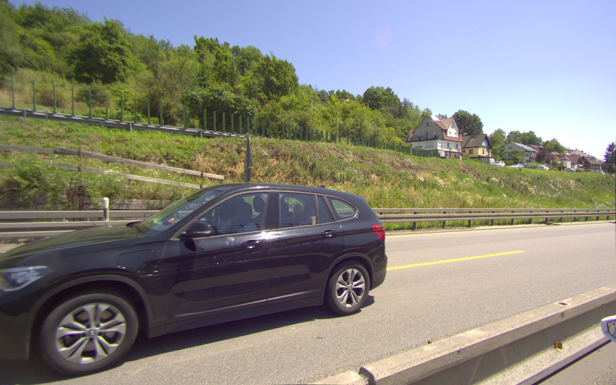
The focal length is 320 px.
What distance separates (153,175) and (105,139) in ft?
18.9

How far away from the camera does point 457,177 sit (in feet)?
102

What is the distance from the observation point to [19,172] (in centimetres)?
829

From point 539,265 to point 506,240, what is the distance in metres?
4.03

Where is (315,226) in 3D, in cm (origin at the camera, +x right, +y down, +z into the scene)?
(7, 39, 412)

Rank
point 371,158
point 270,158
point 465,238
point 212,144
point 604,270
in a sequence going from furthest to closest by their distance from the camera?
point 371,158, point 270,158, point 212,144, point 465,238, point 604,270

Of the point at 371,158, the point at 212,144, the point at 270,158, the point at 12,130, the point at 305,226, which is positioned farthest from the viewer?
the point at 371,158

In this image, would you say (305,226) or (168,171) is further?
(168,171)

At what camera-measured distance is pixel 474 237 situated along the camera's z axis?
11.1 m

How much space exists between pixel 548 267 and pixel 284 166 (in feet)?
46.2

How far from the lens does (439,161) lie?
36079mm

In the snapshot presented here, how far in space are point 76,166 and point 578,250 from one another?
14676mm

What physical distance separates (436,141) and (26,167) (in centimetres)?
8100

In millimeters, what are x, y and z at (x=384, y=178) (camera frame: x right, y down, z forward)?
(5627, -1182, 23840)

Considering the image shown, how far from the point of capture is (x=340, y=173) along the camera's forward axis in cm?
2109

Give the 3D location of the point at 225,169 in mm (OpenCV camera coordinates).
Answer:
(-4510, -1305, 16682)

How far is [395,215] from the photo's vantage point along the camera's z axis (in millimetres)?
4501

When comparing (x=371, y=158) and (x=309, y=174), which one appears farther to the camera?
(x=371, y=158)

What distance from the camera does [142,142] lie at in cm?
1528

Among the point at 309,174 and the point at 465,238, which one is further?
the point at 309,174

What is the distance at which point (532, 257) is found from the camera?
7709mm

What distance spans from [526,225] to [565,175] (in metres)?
71.5

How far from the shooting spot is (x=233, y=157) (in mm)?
17081
